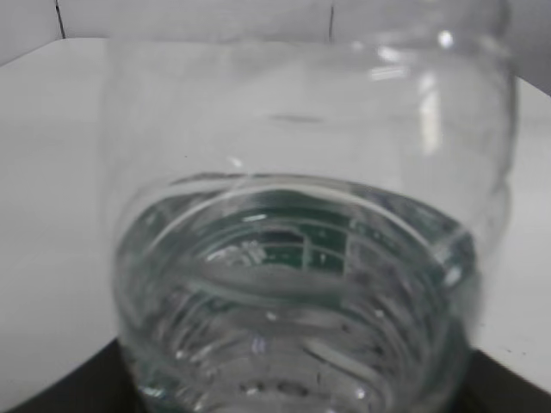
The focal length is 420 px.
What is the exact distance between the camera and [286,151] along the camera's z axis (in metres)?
0.31

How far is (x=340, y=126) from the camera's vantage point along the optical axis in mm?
351

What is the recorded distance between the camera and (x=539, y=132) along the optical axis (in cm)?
33.3

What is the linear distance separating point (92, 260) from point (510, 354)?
18.1 centimetres

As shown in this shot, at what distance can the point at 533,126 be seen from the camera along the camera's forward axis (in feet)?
1.12

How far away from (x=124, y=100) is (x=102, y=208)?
17.2cm

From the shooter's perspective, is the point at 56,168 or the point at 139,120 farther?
the point at 139,120

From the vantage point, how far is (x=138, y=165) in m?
0.28

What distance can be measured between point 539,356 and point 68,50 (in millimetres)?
555

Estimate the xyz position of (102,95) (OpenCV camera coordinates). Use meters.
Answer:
(-0.160, -0.090, 0.393)

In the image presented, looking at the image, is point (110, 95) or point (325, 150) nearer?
point (325, 150)

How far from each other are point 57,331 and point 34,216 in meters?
0.09

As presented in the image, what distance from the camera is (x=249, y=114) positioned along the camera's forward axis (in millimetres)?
365

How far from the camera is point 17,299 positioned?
179 millimetres

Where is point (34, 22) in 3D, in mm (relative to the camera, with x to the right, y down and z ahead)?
(-291, -205, 516)

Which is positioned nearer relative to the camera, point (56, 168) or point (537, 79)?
point (56, 168)

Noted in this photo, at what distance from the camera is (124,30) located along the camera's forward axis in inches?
22.00
